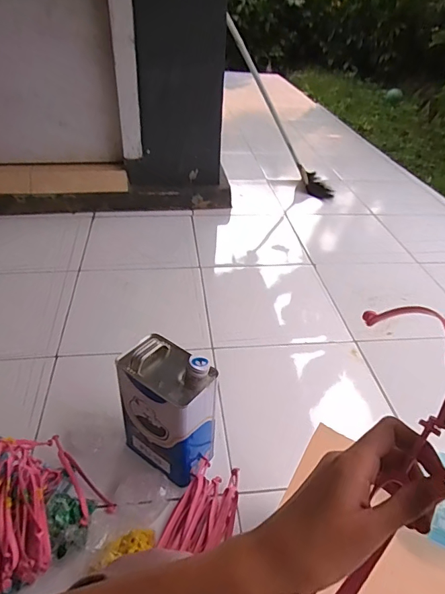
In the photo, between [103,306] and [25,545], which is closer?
[25,545]

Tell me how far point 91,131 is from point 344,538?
5.284 feet

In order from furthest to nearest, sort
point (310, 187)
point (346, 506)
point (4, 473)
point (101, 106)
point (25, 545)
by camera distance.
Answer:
point (310, 187)
point (101, 106)
point (4, 473)
point (25, 545)
point (346, 506)

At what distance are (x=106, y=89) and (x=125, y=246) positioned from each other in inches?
22.33

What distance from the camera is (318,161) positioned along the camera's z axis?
218.3 centimetres

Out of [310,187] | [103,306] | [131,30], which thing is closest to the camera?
[103,306]

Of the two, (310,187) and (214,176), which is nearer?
(214,176)

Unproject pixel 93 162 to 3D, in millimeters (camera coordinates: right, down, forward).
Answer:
(-486, -506, 1586)

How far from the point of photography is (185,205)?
5.480 ft

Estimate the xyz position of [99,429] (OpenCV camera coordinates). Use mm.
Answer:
(-249, 268, 851)

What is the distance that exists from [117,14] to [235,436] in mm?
1292

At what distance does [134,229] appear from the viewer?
1.53m

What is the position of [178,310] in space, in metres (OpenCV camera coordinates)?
(-0.123, 0.037, 1.172)

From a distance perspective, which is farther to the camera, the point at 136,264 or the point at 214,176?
the point at 214,176

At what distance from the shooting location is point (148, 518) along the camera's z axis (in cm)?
72.5

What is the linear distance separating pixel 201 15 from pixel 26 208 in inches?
35.36

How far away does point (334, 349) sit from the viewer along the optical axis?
43.41 inches

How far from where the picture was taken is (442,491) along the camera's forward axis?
237 millimetres

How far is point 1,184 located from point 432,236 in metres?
1.59

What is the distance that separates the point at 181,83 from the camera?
147.3cm

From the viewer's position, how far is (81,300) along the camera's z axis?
1.20m

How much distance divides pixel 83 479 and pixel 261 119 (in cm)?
192.3

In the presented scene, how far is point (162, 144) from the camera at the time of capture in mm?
1569
